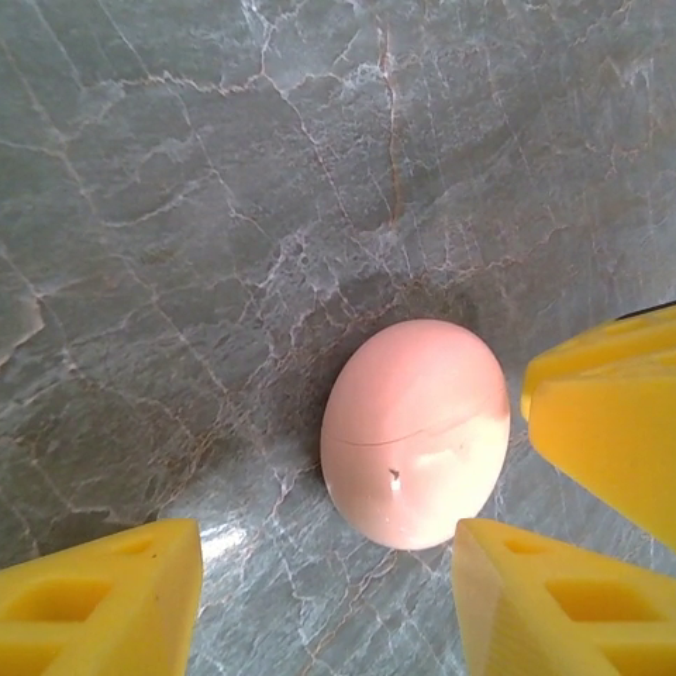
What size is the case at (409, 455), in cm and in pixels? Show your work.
True size ≈ 4.8 cm
Edges: (389, 547), (439, 322)
Size in pixels = √((439 − 389)² + (547 − 322)²) = 230 px
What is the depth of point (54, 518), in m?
0.09
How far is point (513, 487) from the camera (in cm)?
16.8
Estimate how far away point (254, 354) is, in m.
0.11
